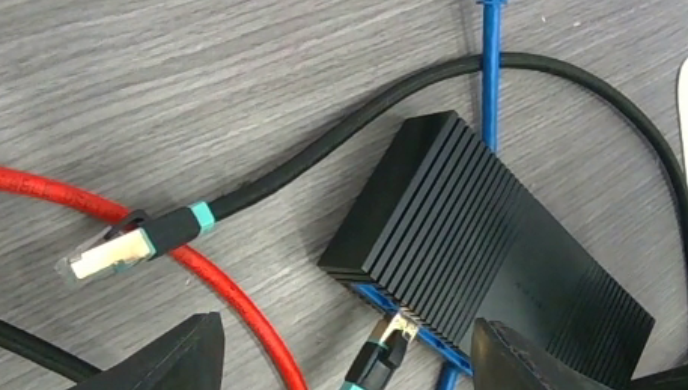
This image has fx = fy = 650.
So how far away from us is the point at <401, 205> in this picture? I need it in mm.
213
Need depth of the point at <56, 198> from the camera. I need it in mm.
179
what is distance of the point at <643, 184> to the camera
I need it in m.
0.33
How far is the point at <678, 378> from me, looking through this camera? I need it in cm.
27
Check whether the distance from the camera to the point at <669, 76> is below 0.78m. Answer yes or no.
Yes.
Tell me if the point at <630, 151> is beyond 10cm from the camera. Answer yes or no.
Yes.
